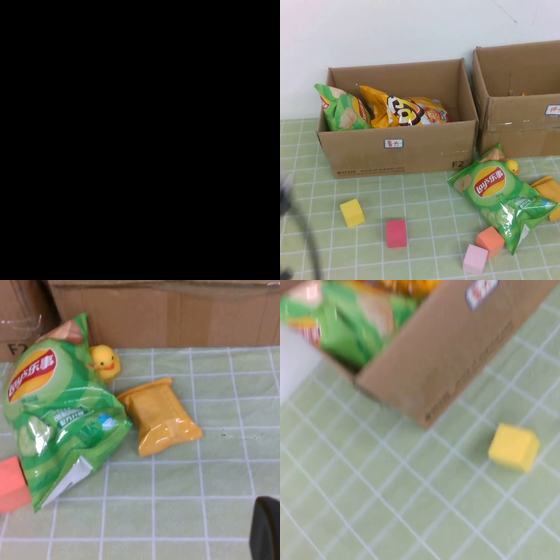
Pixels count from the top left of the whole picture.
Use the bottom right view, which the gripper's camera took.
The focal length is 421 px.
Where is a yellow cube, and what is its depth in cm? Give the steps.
Location: (514, 446)
Edge pixels: (492, 439), (537, 454)
Size in pixels = √((537 - 492)² + (454 - 439)²) = 47 px
Real size ≈ 4.9 cm
Distance = focal length · real size / size in pixels = 421 · 4.9 / 47 = 43.9 cm
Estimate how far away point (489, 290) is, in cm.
39.6
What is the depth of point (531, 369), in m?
0.47
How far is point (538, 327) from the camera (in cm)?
48.6
